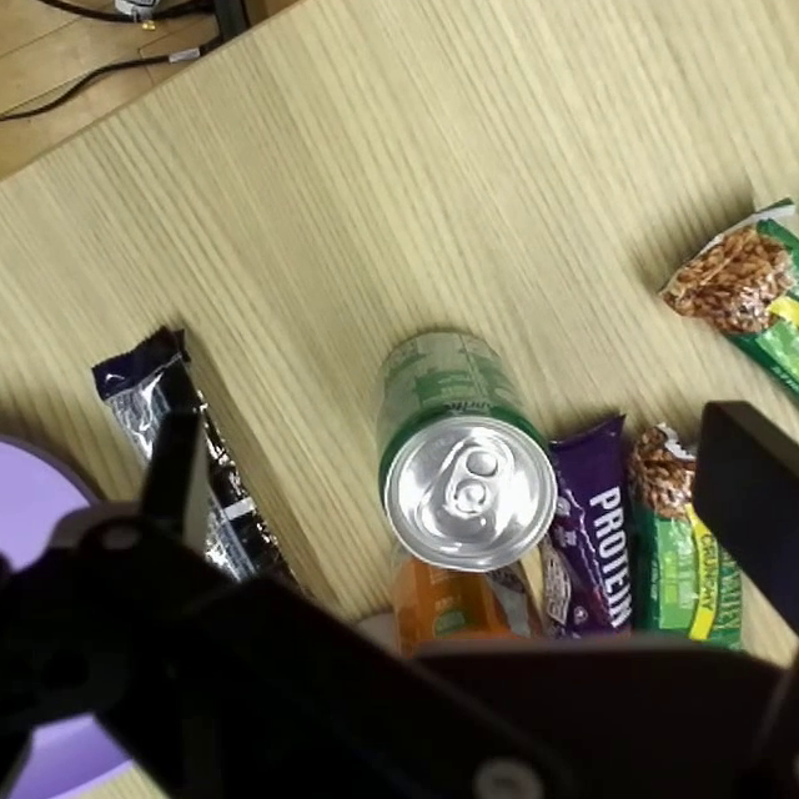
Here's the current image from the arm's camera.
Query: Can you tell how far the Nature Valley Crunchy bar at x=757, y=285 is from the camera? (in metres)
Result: 0.343 metres.
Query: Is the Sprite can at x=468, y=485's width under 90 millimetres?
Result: Yes.
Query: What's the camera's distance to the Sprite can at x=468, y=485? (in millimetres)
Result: 288 millimetres.
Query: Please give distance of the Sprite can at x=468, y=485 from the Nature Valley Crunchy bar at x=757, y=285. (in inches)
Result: 5.8 inches.
